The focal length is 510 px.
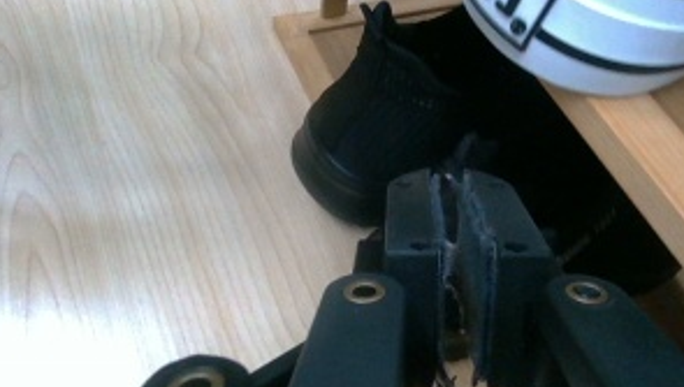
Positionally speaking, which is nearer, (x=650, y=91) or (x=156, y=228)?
(x=650, y=91)

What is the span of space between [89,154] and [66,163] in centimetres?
1.3

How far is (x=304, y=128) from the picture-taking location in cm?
29.0

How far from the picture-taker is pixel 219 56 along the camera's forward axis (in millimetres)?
373

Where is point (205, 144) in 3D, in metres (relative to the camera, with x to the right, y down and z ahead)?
(-0.086, -0.031, 0.333)

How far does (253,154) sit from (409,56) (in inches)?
6.00

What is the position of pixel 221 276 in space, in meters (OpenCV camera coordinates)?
(-0.066, 0.046, 0.289)

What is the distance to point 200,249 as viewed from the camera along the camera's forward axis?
297 mm

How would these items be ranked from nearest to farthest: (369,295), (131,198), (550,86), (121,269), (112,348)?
1. (369,295)
2. (550,86)
3. (112,348)
4. (121,269)
5. (131,198)

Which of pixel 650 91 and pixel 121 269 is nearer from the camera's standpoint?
pixel 650 91

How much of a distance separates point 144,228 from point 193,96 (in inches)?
3.98

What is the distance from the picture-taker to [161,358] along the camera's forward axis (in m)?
0.265

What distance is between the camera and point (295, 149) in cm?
29.7

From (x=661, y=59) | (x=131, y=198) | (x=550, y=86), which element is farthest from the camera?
(x=131, y=198)

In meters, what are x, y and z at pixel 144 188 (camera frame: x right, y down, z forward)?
(-0.116, -0.003, 0.313)

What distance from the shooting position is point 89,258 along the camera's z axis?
28.8 centimetres

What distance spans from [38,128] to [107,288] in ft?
0.388

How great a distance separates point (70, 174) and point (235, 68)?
0.127 m

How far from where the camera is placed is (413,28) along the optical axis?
0.262 m

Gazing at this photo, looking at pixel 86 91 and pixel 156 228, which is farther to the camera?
pixel 86 91

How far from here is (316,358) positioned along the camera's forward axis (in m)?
0.061

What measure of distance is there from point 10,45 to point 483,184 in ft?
1.203

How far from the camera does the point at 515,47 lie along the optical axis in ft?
0.391
